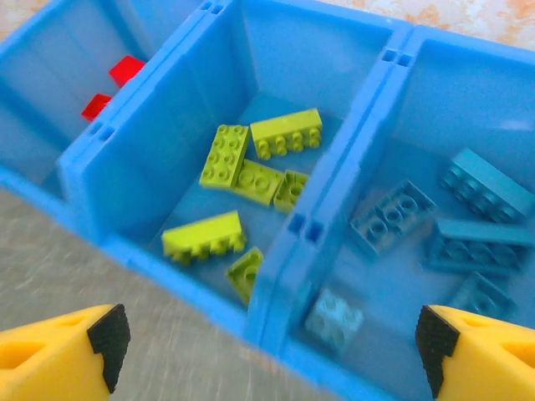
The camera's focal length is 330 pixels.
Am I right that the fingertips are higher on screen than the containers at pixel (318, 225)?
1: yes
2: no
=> 2: no
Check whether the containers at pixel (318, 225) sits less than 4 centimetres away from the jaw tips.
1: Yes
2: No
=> 2: No
